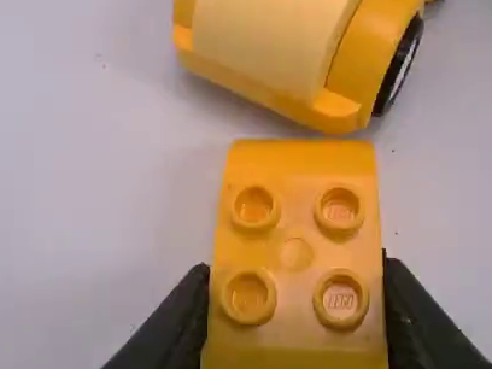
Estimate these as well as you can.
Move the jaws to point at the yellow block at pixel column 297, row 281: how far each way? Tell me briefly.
0.0 in left and 0.4 in up.

